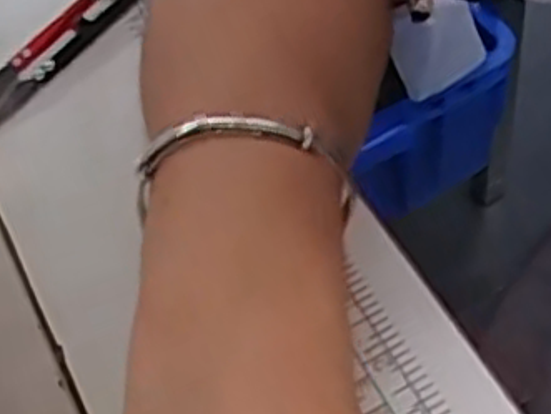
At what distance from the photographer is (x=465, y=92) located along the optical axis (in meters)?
0.896

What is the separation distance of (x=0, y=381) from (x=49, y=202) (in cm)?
8.8

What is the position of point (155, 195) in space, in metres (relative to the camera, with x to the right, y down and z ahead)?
(-0.033, -0.003, 0.280)

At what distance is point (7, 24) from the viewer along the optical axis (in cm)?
41.0

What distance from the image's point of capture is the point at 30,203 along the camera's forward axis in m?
0.390

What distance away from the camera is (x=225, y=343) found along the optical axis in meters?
0.240

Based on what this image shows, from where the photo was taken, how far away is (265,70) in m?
0.306

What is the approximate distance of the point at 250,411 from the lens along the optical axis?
231 mm

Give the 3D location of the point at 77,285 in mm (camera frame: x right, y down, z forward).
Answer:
(-79, 31, 407)

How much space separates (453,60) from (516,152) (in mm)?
385

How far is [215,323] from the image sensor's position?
0.242m

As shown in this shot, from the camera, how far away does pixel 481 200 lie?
1.157m

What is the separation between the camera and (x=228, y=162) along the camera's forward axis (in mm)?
274

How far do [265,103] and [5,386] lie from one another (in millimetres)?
121

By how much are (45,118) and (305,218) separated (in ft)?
0.516

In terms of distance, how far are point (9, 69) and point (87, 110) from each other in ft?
0.112

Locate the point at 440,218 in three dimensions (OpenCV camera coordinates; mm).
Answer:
(185, 13, 1132)

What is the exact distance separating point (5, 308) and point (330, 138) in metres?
0.121
